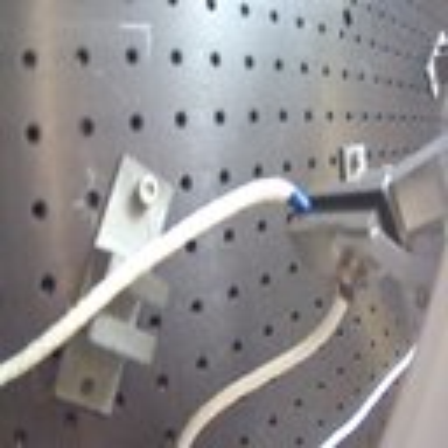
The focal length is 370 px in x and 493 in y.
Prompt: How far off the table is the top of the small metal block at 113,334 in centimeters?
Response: It reaches 3 centimetres.

